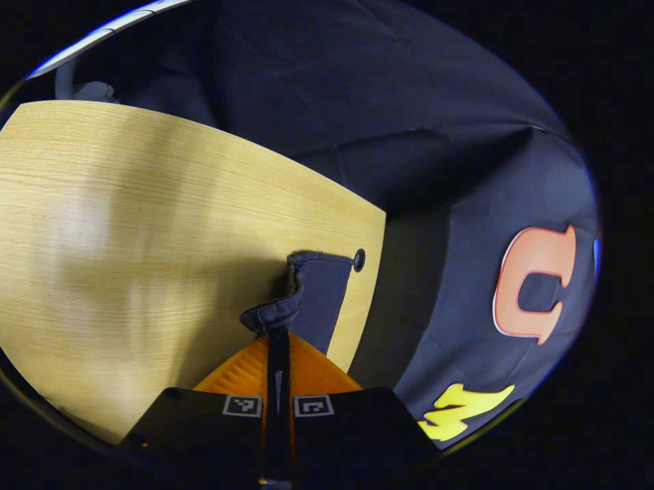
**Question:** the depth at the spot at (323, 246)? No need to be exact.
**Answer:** Roughly 36 centimetres from the viewpoint.

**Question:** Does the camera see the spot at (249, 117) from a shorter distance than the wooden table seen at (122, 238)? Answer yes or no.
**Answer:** No.

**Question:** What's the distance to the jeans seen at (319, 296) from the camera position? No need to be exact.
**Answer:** Somewhere near 38 centimetres.

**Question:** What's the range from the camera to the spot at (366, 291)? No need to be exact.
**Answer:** Close to 56 centimetres.

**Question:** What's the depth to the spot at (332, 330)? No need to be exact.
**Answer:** Roughly 45 centimetres.

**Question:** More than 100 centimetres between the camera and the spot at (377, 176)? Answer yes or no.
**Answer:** No.

